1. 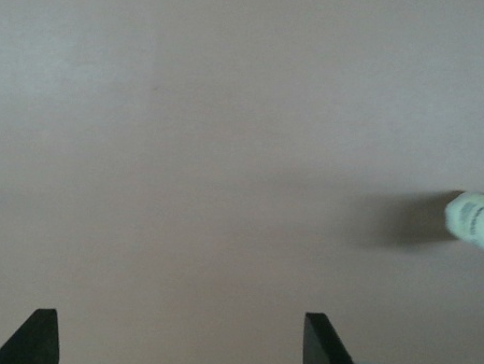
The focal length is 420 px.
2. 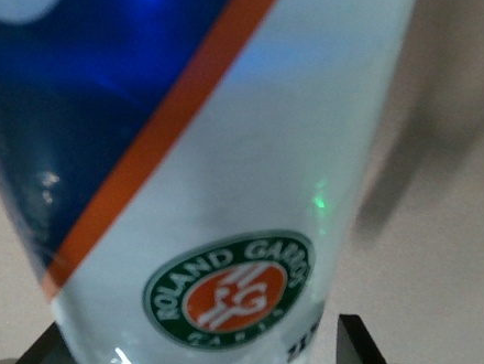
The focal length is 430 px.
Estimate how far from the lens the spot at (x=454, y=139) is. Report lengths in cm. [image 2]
12.9

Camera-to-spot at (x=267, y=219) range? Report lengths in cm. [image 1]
61.6

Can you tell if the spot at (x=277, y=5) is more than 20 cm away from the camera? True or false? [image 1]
true

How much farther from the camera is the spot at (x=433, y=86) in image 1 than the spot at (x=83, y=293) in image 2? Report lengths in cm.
54.5

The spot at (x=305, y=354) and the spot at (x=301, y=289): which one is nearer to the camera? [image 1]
spot at (x=305, y=354)

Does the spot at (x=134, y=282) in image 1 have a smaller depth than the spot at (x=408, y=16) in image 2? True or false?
false

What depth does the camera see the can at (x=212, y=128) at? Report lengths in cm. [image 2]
4.6

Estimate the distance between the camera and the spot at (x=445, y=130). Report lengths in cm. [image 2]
12.7

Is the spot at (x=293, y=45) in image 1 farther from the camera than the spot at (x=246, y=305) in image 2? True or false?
true

